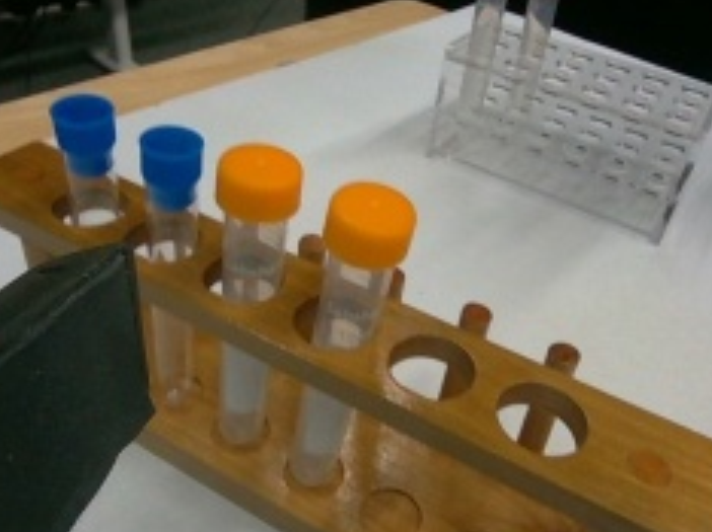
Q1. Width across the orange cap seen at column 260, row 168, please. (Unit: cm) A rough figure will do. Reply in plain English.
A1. For the orange cap seen at column 260, row 168, the width is 2 cm.

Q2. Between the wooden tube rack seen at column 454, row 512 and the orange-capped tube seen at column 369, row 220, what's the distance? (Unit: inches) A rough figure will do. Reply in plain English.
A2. The distance from the wooden tube rack seen at column 454, row 512 to the orange-capped tube seen at column 369, row 220 is 5 in.

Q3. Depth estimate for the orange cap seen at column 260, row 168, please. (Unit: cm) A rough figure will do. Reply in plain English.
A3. The distance from the camera to the orange cap seen at column 260, row 168 is 16 cm.

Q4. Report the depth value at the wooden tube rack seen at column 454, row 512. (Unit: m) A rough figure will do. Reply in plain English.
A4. From where the picture was taken, the wooden tube rack seen at column 454, row 512 is about 0.22 m away.

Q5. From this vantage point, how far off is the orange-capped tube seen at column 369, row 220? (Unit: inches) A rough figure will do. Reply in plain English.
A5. In camera coordinates, the orange-capped tube seen at column 369, row 220 has a depth of 6 in.

